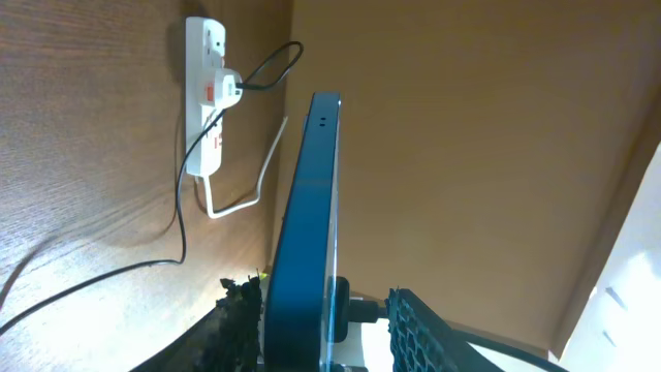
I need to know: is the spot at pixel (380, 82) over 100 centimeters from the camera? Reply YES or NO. NO
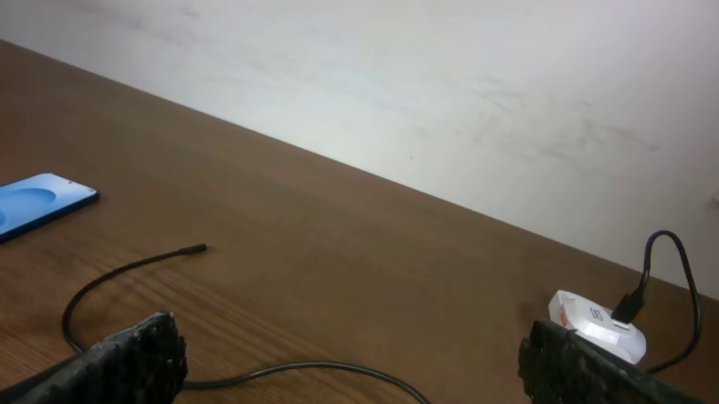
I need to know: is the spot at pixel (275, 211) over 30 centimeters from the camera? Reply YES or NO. YES
